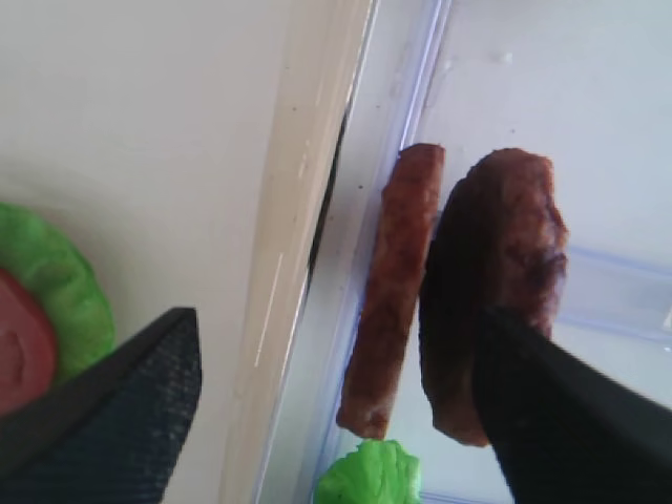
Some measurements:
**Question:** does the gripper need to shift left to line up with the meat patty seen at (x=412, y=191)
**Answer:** Nope.

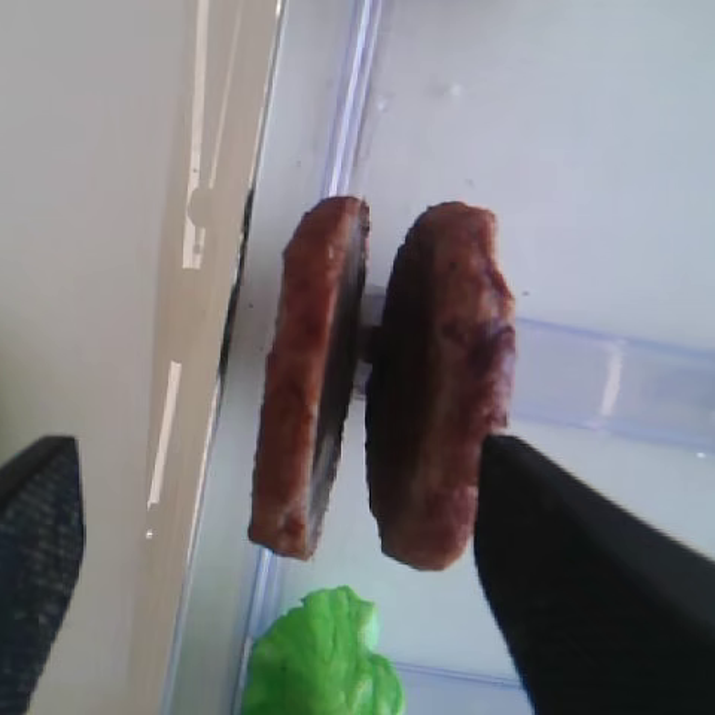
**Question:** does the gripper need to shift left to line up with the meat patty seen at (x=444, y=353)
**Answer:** Nope.

